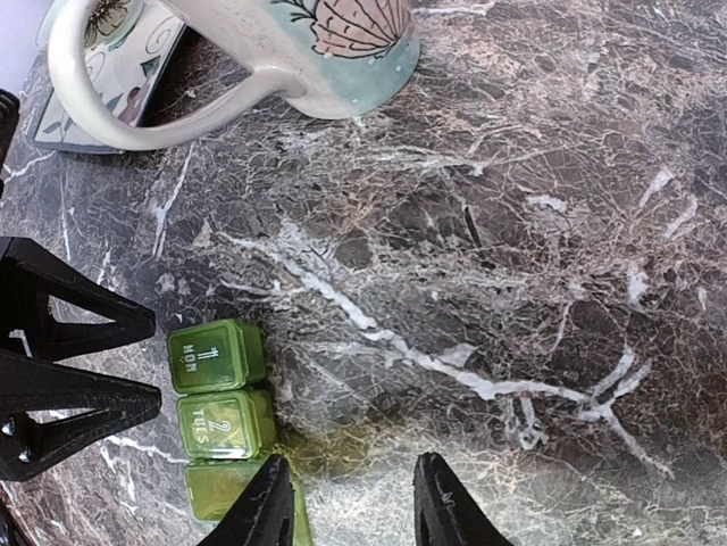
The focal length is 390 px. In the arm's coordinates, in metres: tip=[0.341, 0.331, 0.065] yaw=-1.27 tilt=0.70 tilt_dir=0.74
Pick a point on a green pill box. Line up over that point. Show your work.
Green pill box: pixel (216, 357)
Spot straight below the gripper: (401, 429)
Gap right in the image ≈ -0.070 m
Gap up in the image ≈ 0.028 m
Image right, in the arm's axes = (cos(yaw), sin(yaw)) = (cos(-1.27), sin(-1.27)) = (0.296, -0.955)
Image up, in the arm's axes = (-sin(yaw), cos(yaw)) = (0.955, 0.296)
Move = gap right × image right + gap up × image up = -0.070 × (0.296, -0.955) + 0.028 × (0.955, 0.296) = (0.006, 0.075) m
Target = tip + move = (0.341, 0.331) + (0.006, 0.075) = (0.347, 0.406) m
Distance to move = √(0.006² + 0.075²) = 0.075 m
Lined up before moving (within 0.02 m)? 0.075 ≥ 0.02, so no
